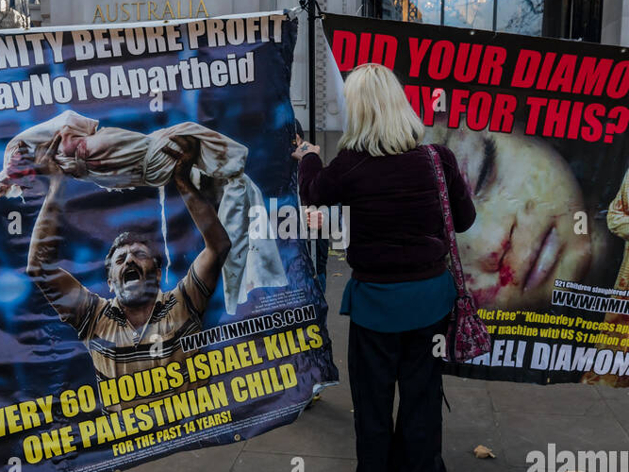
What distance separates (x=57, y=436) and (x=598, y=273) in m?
2.93

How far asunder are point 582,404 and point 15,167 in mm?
4069

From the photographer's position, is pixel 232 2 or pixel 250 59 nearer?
pixel 250 59

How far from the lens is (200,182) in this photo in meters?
3.35

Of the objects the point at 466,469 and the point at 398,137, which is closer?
the point at 398,137

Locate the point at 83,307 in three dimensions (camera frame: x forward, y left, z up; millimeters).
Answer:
(3130, 1075, -333)

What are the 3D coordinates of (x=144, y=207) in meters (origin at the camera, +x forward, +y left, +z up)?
(3.23, 0.81, 0.13)

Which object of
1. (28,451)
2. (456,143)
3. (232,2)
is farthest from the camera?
(232,2)

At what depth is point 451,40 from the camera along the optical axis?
360cm

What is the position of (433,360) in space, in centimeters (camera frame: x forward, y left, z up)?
(336, -59, -62)

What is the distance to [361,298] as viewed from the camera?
129 inches

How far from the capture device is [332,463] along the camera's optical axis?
13.4 feet

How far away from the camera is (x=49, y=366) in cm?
309

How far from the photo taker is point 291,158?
3.52 meters

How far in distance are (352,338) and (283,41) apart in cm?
154

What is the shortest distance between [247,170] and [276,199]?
0.70 ft

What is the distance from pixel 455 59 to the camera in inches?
143

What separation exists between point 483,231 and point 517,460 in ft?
4.75

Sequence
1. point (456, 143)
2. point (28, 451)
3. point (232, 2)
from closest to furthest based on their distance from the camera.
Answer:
point (28, 451)
point (456, 143)
point (232, 2)

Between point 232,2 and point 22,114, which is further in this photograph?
point 232,2

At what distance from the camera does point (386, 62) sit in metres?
3.60

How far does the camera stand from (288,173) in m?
3.53
